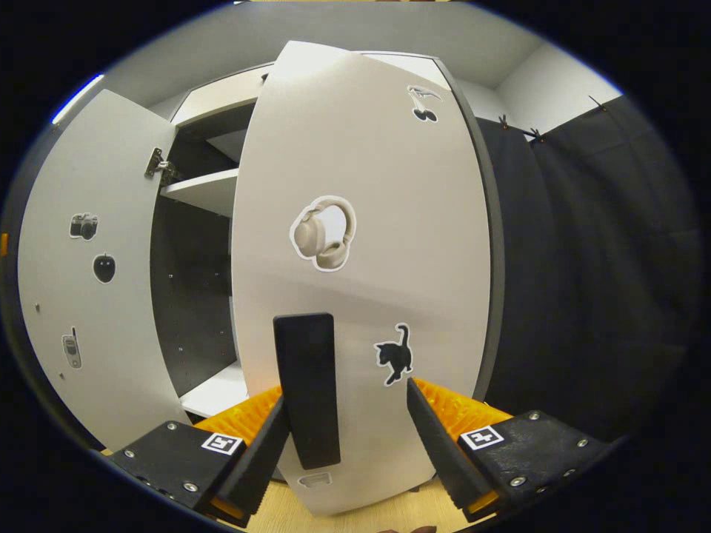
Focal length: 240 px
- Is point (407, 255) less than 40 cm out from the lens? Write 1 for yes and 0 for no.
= 1
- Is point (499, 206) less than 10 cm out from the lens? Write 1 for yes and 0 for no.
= 0
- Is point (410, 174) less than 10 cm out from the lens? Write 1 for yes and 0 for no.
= 0
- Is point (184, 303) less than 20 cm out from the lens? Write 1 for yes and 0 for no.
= 0
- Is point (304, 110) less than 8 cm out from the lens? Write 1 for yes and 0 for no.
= 0
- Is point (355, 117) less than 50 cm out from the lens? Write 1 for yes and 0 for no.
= 1
